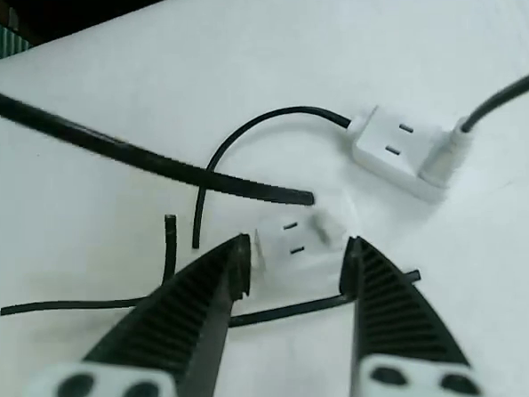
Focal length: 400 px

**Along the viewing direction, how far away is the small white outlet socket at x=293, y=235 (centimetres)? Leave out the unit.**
19.3

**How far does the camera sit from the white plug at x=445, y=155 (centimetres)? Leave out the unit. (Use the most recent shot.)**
15.3

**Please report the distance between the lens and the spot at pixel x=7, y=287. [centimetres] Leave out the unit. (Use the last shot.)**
25.4

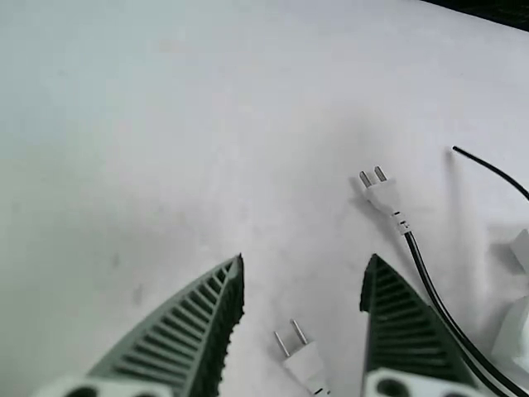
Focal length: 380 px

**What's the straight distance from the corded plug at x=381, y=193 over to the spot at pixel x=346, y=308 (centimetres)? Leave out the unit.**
7.4

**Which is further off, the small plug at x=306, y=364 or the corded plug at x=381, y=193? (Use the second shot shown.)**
corded plug

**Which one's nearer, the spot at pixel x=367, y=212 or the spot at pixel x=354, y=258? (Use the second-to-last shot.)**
spot at pixel x=354, y=258

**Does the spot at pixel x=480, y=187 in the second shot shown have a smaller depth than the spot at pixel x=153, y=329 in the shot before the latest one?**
no

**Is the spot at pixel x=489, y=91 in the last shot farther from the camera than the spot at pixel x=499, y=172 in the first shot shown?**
yes

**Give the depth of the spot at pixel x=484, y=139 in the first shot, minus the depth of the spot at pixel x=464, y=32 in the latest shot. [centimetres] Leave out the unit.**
-10.0

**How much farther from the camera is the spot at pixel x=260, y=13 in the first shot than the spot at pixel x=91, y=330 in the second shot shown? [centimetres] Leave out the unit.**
3.9

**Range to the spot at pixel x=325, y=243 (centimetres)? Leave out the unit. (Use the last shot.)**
22.4

